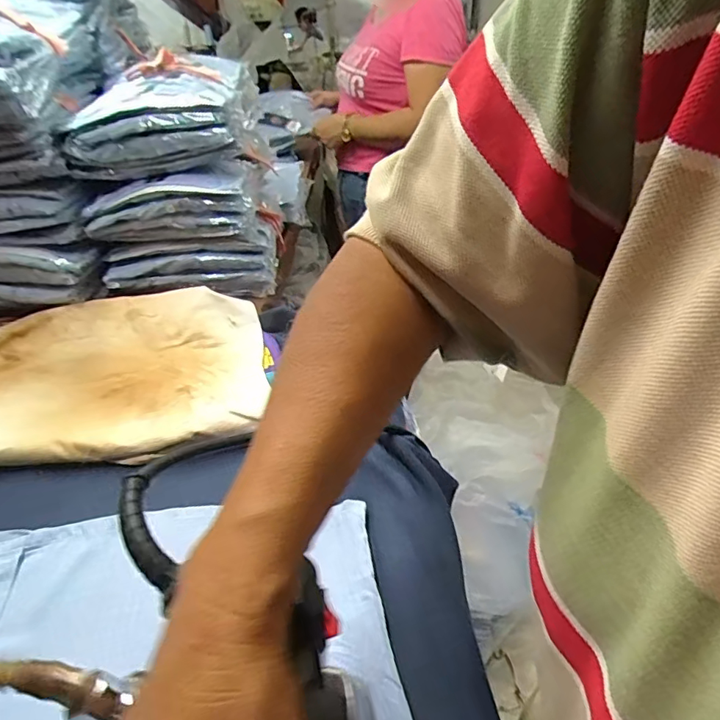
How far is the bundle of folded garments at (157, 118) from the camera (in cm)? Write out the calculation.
Edge pixels: (57, 136), (257, 95)
True size ≈ 28.1 cm
Size in the image = √((257 − 57)² + (136 − 95)²) = 204 px
Focal length ≈ 510 px
Distance = focal length × true size ÷ size in the image = 510 × 28.1 ÷ 204 = 70.2 cm
